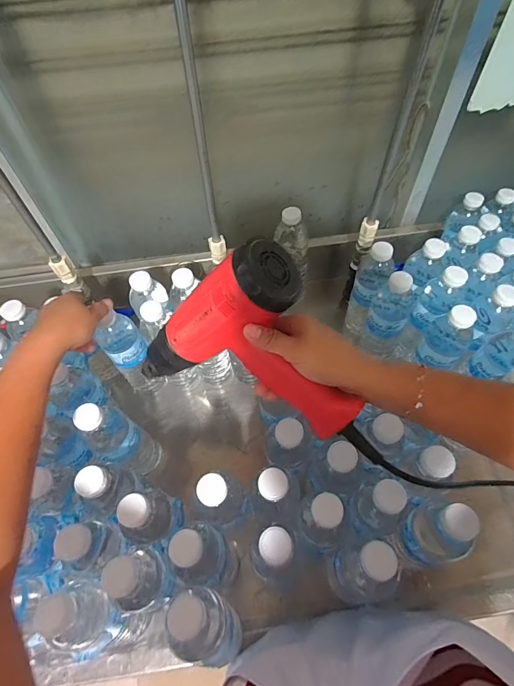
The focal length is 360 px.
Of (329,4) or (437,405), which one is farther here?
(329,4)

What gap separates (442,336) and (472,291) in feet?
0.291

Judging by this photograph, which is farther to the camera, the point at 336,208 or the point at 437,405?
the point at 336,208

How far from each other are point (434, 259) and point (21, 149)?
68.0cm

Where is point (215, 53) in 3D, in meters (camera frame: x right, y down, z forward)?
(-0.079, -0.552, 0.683)

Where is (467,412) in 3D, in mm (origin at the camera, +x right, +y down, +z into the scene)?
(175, 58, 298)

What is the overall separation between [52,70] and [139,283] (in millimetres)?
446

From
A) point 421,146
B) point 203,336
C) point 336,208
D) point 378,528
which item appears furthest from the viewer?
point 336,208

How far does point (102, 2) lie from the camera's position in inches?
23.37

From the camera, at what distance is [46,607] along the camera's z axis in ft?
1.055

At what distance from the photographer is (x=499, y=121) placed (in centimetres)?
84.7

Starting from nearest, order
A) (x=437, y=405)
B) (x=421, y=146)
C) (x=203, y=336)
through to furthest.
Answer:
(x=437, y=405)
(x=203, y=336)
(x=421, y=146)

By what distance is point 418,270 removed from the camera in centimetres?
66.6

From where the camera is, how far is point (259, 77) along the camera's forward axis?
733 mm

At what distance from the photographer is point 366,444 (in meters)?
0.334

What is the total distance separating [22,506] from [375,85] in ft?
2.950

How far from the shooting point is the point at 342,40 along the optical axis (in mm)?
685

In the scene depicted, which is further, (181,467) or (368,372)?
(181,467)

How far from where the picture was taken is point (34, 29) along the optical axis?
0.594 meters

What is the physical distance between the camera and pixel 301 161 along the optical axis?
0.662 m

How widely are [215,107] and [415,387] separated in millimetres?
731

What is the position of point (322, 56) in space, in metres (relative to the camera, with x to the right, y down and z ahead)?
(0.129, -0.567, 0.710)

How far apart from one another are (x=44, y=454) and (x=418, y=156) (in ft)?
2.445
